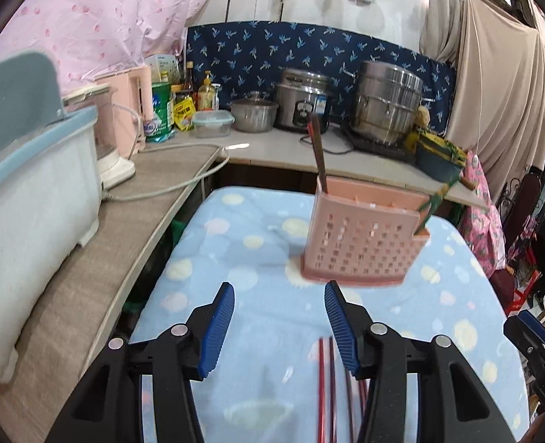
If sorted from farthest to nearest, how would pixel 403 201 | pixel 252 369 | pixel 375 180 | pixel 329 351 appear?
pixel 375 180 → pixel 403 201 → pixel 329 351 → pixel 252 369

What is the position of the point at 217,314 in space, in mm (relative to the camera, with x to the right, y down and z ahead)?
(-24, 40, 91)

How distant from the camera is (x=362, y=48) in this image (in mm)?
804

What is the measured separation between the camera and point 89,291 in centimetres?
20.2

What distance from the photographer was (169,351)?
6.2 centimetres

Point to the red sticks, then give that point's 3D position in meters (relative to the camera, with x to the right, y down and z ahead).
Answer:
[321, 398], at (0.055, 0.201, 0.196)

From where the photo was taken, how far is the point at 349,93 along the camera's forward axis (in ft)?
3.217

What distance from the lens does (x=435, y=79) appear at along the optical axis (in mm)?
776

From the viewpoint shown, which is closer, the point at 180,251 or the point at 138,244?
the point at 138,244

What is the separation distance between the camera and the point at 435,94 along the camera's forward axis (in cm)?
81.3

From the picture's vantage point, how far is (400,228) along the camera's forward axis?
265mm

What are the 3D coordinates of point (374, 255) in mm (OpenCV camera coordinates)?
(145, 48, 297)

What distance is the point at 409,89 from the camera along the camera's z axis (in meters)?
0.604

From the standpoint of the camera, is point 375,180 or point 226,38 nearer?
point 375,180

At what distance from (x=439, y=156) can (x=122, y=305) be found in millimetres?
964

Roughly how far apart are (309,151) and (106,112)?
60.4 centimetres

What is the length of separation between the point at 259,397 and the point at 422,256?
406mm

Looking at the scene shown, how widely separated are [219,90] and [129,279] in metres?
1.119
